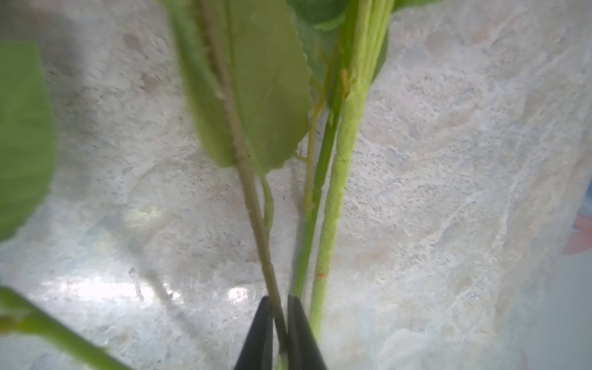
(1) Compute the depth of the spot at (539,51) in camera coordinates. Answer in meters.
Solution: Approximately 0.131 meters.
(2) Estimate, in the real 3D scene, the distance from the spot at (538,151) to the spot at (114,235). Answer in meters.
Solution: Approximately 0.232 meters.
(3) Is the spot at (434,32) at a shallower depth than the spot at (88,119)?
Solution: No.
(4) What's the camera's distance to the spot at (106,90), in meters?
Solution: Approximately 0.072 meters.
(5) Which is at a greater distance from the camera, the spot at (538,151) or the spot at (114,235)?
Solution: The spot at (538,151).
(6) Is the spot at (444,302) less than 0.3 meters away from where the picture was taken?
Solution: Yes.
